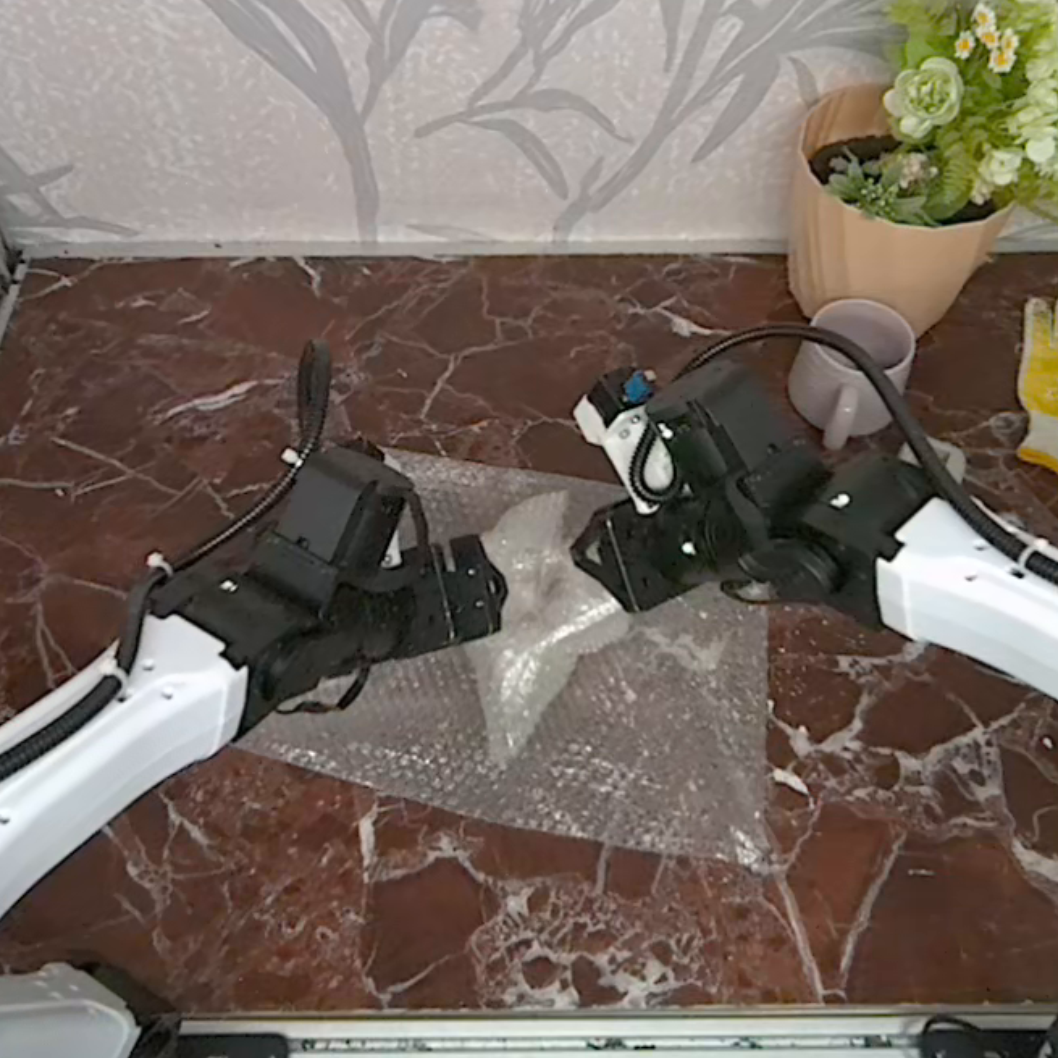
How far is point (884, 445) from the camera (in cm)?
108.1
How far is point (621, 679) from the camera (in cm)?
92.8
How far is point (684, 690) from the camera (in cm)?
93.1
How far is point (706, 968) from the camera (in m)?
0.80
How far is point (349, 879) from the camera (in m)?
0.84
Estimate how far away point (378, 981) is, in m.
0.80
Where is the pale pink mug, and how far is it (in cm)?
(831, 388), 103.4 cm
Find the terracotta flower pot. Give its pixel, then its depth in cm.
(840, 251), 105.1 cm
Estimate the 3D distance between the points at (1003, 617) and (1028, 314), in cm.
72.2
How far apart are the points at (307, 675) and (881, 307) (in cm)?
65.3
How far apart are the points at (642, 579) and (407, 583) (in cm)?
15.2
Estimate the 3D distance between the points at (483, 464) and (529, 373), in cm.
12.3
